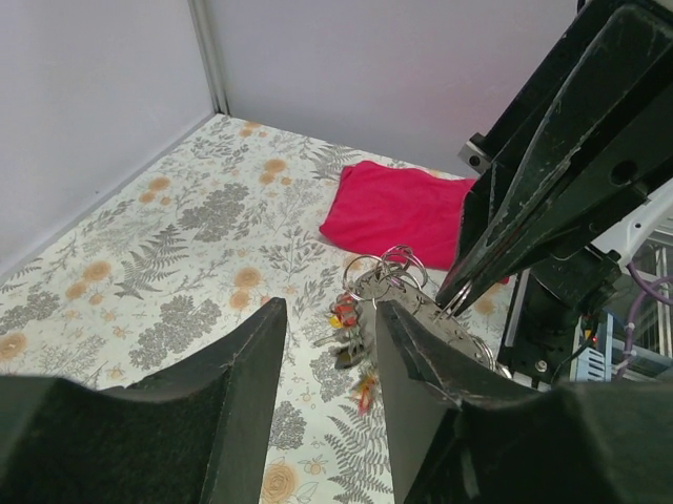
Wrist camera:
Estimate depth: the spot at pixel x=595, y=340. 548 millimeters
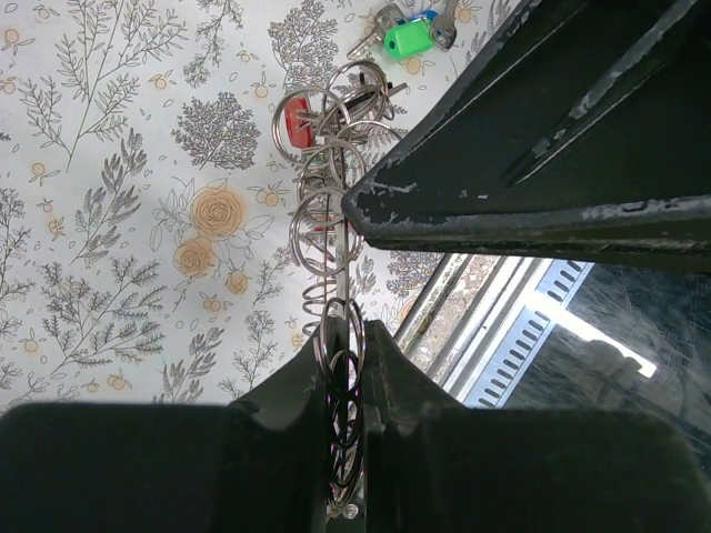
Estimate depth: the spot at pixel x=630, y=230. 78 millimeters
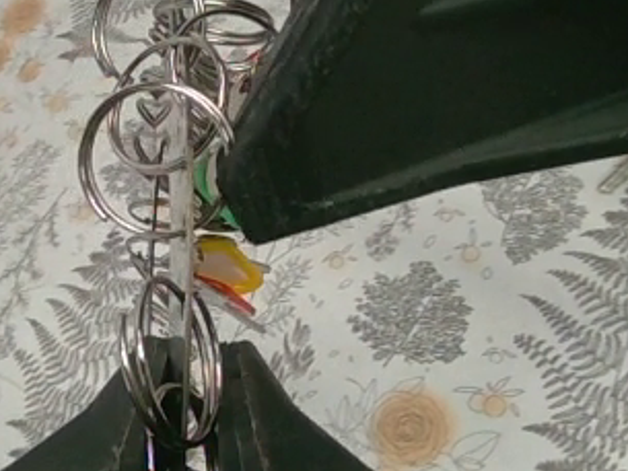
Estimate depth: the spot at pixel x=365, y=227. 460 millimeters
